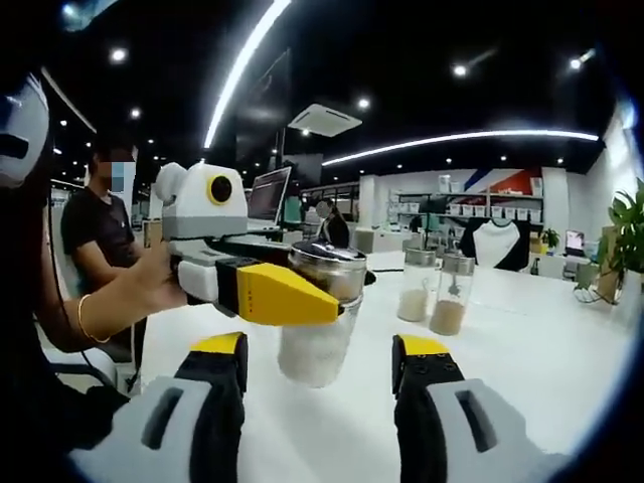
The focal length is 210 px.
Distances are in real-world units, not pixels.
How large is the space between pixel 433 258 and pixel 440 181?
209.50 inches

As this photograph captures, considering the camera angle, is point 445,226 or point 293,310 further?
point 445,226

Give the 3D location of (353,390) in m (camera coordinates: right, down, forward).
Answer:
(0.034, 0.147, 0.170)

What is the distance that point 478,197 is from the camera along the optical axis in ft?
12.666

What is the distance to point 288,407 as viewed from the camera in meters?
0.144

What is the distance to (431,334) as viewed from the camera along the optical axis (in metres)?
0.273

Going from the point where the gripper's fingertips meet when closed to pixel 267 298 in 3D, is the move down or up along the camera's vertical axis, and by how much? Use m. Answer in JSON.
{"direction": "up", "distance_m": 0.030}

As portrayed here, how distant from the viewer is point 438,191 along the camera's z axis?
4746 millimetres

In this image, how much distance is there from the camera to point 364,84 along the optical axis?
7.495 feet

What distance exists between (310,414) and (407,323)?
235mm

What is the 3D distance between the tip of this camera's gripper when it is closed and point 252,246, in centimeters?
9.1

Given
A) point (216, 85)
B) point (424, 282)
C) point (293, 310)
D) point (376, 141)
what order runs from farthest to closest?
point (376, 141), point (216, 85), point (424, 282), point (293, 310)

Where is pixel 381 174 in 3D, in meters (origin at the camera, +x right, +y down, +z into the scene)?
(1.723, -1.848, 5.509)

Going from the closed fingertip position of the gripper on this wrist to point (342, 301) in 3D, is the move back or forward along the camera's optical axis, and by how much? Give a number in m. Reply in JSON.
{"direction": "back", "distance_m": 0.024}

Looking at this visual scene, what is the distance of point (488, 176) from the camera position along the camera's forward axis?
3.738m

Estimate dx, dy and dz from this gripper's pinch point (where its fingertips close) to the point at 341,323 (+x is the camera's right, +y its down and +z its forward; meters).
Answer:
(0.000, -0.012, -0.021)

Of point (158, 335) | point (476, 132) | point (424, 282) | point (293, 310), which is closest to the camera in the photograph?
point (293, 310)

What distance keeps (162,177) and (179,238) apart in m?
0.060

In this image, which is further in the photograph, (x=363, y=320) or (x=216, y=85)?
(x=216, y=85)

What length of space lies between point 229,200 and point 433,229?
387.9 centimetres

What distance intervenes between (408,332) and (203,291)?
29.3 cm

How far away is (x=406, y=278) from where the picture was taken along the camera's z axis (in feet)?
1.087

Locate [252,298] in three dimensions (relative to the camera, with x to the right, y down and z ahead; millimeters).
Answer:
(-30, 26, 90)

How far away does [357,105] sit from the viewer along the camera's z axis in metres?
2.778

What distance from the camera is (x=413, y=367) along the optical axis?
7.1cm

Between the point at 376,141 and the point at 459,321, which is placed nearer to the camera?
the point at 459,321

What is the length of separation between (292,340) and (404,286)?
0.276 meters
